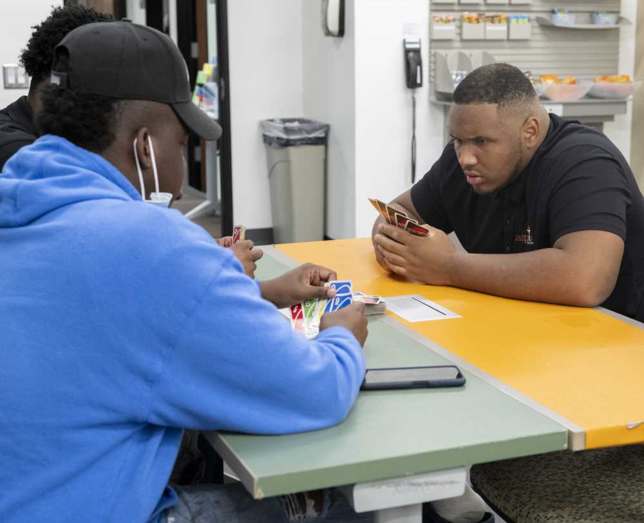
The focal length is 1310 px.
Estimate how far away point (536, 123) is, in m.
2.87
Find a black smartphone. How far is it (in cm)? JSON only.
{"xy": [413, 378], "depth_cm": 221.1}
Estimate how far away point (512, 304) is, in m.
2.65
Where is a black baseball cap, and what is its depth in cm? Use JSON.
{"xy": [129, 69], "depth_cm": 204.3}
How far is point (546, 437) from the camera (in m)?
2.04
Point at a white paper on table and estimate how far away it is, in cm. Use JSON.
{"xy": [417, 308], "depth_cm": 263.2}
